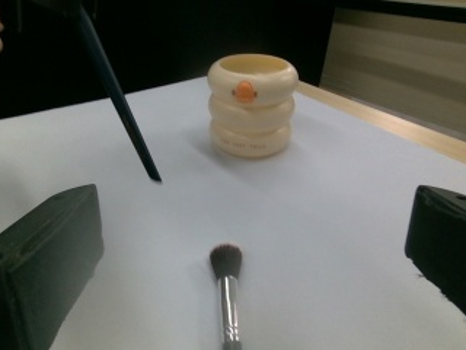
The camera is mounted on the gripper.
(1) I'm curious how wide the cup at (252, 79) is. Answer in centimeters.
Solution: 10cm
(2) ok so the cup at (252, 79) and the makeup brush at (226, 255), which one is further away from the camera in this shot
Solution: the cup
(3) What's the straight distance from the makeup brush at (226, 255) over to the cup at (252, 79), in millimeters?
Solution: 180mm
